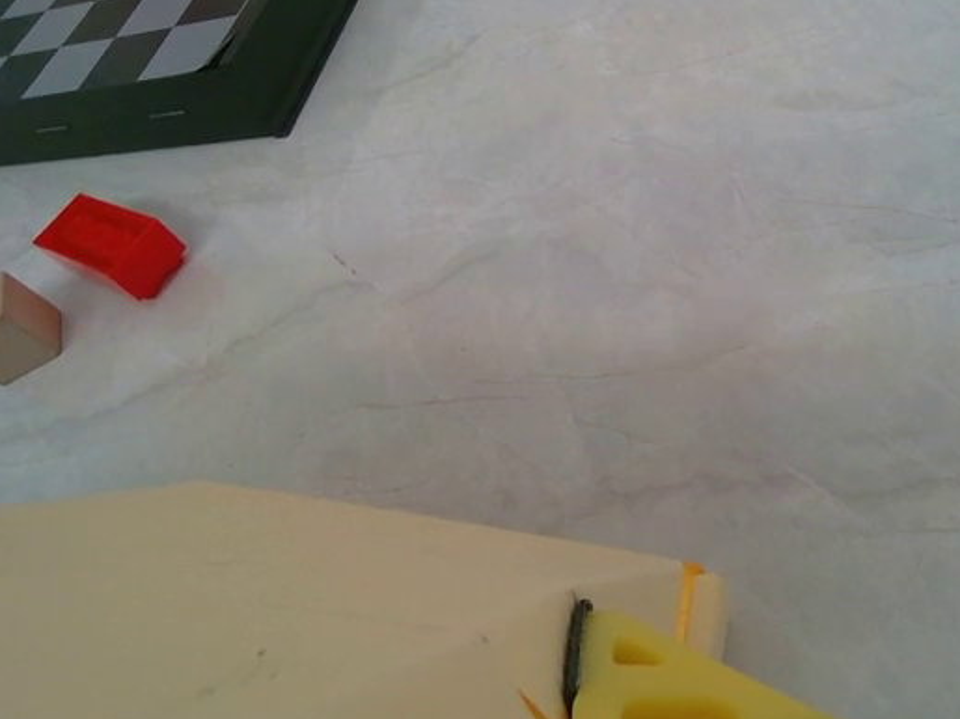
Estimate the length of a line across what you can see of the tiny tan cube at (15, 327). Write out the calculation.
Physical span: about 4.3 cm
Edges: (15, 280), (15, 379)
Span in the image = 379 - 280 = 99 px
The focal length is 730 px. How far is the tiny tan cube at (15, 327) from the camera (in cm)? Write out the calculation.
Distance = focal length * physical span / span in the image = 730 * 4.3 / 99 = 31.7 cm
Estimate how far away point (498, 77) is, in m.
0.330
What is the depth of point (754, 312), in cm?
22.9
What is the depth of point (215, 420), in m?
0.272
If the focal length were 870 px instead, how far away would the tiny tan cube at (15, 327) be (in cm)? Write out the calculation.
Distance = focal length * physical span / span in the image = 870 * 4.3 / 99 = 37.8 cm
